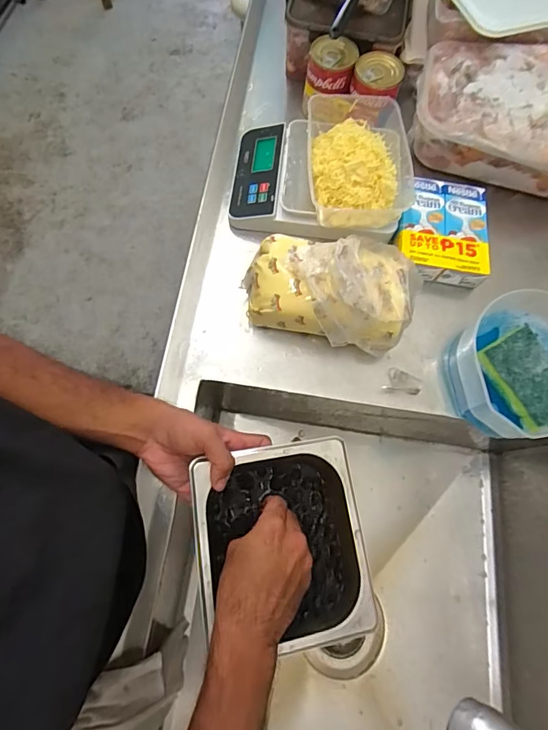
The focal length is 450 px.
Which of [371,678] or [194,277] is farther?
[371,678]

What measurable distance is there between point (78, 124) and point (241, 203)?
1338 mm

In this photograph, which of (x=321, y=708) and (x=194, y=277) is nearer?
(x=194, y=277)

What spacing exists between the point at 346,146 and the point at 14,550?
0.493m

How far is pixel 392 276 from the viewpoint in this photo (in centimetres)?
48.4

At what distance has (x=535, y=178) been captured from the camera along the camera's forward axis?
0.567 meters

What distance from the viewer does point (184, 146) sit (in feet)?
5.020

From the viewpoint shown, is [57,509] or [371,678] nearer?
[57,509]

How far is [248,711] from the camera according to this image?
0.376m

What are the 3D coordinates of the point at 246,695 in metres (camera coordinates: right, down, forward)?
(-0.021, 0.234, 0.380)

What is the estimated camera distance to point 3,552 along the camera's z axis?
312 mm

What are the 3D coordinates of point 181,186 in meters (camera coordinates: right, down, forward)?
(-0.323, -0.629, 1.477)

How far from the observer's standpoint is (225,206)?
1.942ft

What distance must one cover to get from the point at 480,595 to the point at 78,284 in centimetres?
129.8

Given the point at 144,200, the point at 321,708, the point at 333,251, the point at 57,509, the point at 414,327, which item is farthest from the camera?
the point at 144,200

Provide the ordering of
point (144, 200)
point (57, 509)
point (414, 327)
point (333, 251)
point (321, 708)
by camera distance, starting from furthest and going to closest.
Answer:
1. point (144, 200)
2. point (321, 708)
3. point (414, 327)
4. point (333, 251)
5. point (57, 509)

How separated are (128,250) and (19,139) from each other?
22.90 inches

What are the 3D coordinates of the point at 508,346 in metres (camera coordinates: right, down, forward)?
(0.261, -0.028, 0.512)

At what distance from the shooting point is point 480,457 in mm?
728

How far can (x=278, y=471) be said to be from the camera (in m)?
0.515

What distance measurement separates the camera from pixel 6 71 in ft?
4.881

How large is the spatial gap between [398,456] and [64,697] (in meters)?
0.541

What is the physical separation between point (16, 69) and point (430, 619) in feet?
6.672
